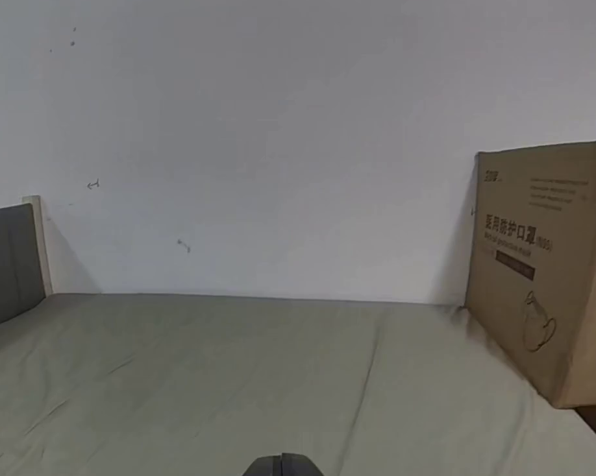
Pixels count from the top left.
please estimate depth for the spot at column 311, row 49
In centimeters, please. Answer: Its depth is about 104.9 centimeters.
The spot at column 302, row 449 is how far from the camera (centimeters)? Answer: I'd estimate 45.8 centimeters.
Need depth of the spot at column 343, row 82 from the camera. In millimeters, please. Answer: Somewhere near 1059 millimeters.
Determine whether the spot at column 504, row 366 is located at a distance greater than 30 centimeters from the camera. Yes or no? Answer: yes
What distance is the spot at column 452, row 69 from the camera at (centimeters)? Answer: About 102.5 centimeters.
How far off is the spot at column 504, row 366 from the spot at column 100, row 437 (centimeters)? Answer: Around 81.5 centimeters.
